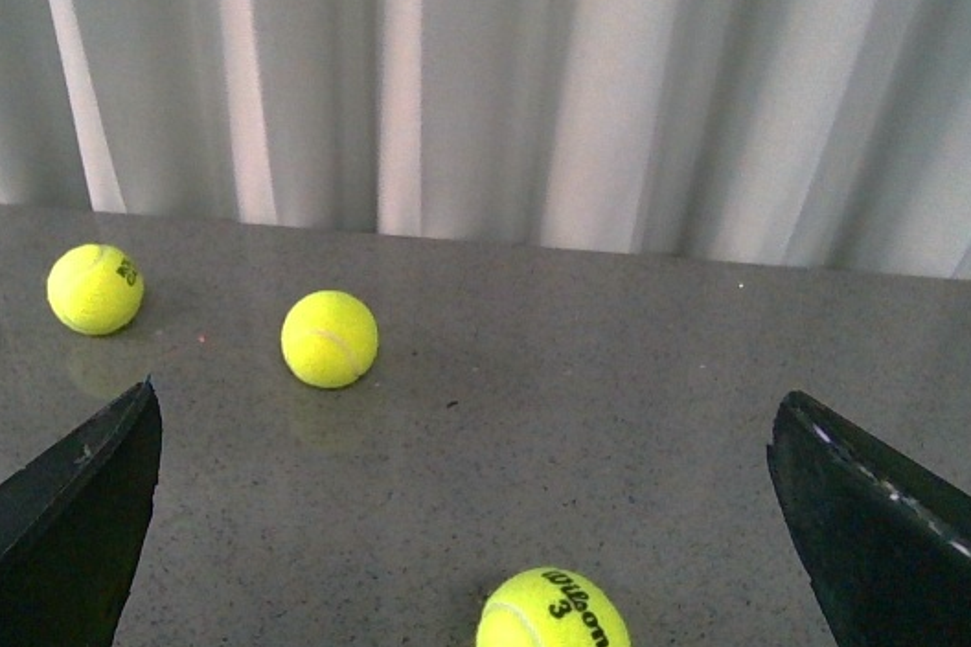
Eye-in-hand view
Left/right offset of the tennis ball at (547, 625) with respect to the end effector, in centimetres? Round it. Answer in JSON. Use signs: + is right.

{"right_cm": 5}

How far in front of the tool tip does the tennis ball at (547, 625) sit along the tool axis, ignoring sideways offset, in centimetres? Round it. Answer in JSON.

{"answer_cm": 11}

